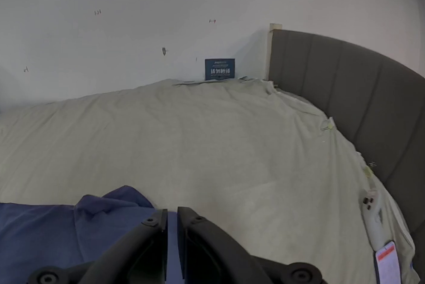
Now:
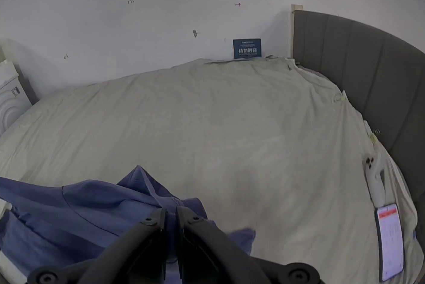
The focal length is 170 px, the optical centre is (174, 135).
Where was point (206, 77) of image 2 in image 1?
[174, 101]
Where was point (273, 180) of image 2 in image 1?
[263, 239]
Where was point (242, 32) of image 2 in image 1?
[215, 52]
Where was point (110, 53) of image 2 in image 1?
[71, 69]
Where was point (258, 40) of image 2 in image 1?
[232, 61]
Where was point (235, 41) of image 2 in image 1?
[207, 61]
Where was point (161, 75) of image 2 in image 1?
[124, 97]
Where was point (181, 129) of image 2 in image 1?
[143, 171]
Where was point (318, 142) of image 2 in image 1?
[311, 182]
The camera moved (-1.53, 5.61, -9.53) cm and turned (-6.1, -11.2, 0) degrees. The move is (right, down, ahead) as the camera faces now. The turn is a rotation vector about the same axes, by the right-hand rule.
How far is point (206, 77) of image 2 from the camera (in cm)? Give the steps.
Match in image 1: (174, 101)
Lens distortion: small
With the camera's turn undone = (174, 101) rotated by (6.1, 11.2, 0) degrees = (208, 81)
Shift in y = 81 - 77 = 4 px, too small to triangulate
Estimated depth ≈ 72.3 cm
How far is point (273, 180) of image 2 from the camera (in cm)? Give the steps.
Match in image 1: (263, 239)
Lens distortion: too large to triangulate
Estimated depth ≈ 29.7 cm
